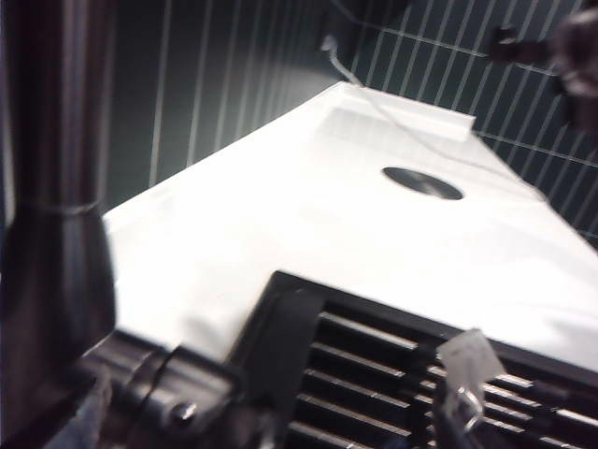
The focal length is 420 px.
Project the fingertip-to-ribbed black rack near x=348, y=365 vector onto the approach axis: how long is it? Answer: roughly 209 mm
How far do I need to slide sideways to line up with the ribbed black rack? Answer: right: 44 mm
